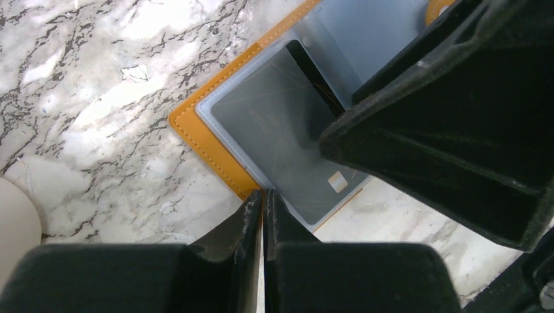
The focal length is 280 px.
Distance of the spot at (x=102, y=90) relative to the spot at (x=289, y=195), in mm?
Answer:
The distance is about 104 mm.
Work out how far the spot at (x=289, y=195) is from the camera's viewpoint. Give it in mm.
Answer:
Maybe 153 mm.
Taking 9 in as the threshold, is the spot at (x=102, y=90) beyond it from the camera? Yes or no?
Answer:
no
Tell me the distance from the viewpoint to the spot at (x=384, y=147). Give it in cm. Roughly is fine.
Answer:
That's 11 cm.
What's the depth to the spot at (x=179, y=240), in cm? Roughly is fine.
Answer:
Around 15 cm.
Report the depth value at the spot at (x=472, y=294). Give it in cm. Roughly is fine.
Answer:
Depth: 23 cm.
